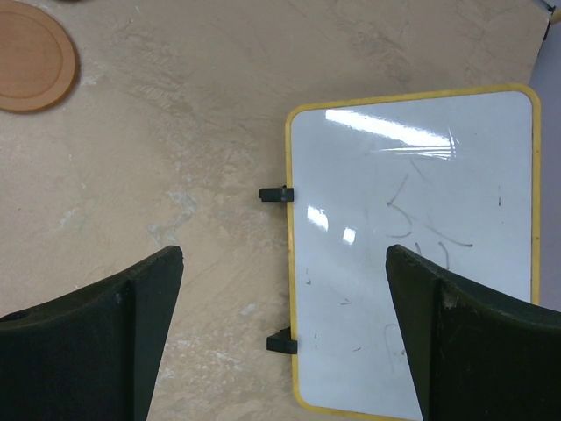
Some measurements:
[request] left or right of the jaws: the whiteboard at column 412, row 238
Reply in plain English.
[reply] Right, I think.
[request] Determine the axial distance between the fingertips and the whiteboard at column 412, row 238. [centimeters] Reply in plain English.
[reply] About 9.3 centimetres.
